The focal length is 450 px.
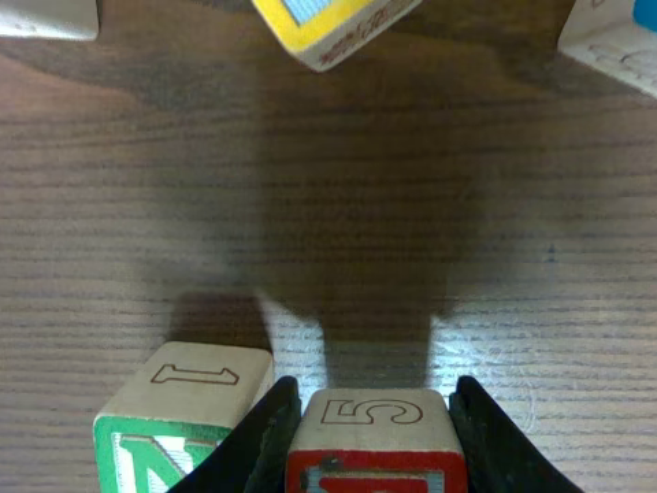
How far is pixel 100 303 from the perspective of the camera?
0.120 metres

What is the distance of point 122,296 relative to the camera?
118 mm

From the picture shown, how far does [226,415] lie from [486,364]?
0.213 ft

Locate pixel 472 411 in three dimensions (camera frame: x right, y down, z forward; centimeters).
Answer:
(2.5, 2.9, 7.6)

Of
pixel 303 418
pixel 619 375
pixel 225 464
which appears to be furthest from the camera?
pixel 619 375

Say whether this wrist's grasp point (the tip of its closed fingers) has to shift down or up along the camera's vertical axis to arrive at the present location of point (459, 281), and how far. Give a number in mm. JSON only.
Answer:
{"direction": "up", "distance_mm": 25}

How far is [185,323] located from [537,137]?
3.83 inches

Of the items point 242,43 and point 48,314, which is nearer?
point 242,43

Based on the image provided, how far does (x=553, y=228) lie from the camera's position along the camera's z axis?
101 millimetres

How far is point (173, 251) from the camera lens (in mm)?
113

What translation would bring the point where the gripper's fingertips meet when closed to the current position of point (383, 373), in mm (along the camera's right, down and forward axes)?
(7, 0, 22)

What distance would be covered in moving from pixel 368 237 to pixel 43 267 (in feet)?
0.272

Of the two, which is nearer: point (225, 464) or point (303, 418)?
point (225, 464)

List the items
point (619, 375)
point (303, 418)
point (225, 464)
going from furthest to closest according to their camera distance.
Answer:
point (619, 375), point (303, 418), point (225, 464)

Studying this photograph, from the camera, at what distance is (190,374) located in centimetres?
10.6

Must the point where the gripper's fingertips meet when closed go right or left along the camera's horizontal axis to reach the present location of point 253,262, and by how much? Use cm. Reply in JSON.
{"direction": "left", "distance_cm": 2.6}

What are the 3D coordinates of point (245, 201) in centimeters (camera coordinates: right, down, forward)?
(-1.9, -1.1, 10.8)

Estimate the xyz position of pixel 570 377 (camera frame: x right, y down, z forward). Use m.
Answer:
(0.063, 0.034, 0.111)

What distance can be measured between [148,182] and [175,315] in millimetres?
34

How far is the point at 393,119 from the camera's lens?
3.87 inches

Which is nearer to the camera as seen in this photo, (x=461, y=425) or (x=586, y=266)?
(x=461, y=425)

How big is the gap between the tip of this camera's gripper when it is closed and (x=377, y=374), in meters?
0.023

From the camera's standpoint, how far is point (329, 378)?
0.389 feet

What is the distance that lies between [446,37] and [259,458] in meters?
0.088

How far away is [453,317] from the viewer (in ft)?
0.360

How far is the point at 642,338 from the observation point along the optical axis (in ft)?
0.346

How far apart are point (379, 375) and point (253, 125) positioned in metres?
0.070
